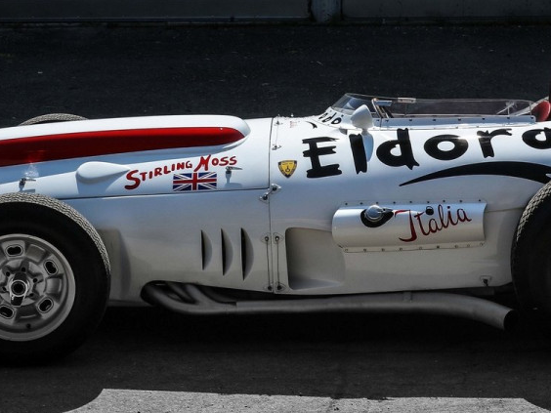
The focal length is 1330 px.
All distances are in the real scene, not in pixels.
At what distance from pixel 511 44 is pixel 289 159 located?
6026mm

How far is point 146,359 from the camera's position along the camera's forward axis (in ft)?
17.7

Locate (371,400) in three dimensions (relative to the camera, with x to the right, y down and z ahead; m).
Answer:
(0.36, 0.72, 4.95)

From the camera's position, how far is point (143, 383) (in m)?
5.17

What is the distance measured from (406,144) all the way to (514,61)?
17.3ft

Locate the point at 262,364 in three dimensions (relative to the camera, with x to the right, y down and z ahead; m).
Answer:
(-0.05, 0.63, 5.32)

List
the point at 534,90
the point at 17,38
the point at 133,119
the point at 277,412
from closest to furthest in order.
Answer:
the point at 277,412
the point at 133,119
the point at 534,90
the point at 17,38

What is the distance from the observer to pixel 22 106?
9.49 meters

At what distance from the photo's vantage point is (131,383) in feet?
17.0

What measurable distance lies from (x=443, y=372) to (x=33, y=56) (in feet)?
21.5

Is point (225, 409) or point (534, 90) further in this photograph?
point (534, 90)

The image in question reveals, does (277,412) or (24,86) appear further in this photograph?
(24,86)

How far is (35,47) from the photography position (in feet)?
36.7

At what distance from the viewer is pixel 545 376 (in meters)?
5.08

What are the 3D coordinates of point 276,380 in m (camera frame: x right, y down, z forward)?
(0.01, 0.67, 5.17)

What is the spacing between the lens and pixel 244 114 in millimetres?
9163

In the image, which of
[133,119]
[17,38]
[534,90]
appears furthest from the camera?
[17,38]

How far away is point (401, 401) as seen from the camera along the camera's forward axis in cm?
493

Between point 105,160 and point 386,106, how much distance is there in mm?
1230

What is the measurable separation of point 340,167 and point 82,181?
1055 millimetres

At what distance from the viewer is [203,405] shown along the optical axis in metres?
4.95

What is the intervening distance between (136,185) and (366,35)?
20.5 ft

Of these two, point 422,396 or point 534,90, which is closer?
point 422,396
